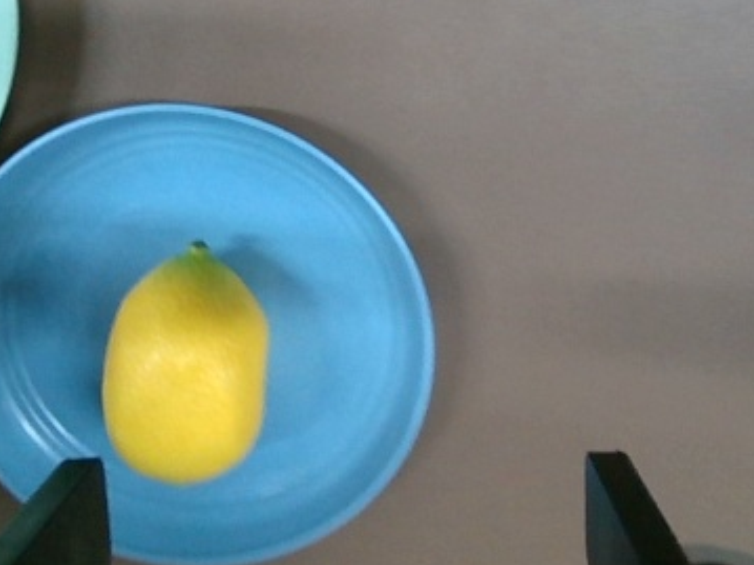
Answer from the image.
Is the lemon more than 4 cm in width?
yes
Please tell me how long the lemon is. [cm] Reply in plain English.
close to 8.9 cm
